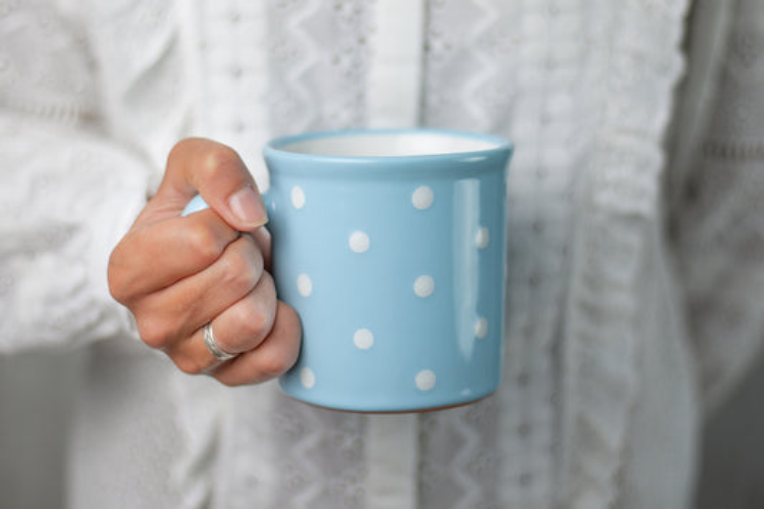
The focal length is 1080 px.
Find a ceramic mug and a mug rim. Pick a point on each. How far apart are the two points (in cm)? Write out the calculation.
Ceramic mug: pixel (390, 264), depth: about 40.9 cm
Mug rim: pixel (389, 159), depth: about 39.6 cm
Difference across the image: about 3.8 cm
Depth difference = 40.9 - 39.6 = 1.3 cm
Distance = sqrt(difference across the image^2 + depth difference^2) = sqrt(3.8^2 + 1.3^2) = 4.0 cm
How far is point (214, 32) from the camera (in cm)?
51.7
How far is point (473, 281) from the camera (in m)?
0.42
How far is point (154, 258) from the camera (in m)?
0.42
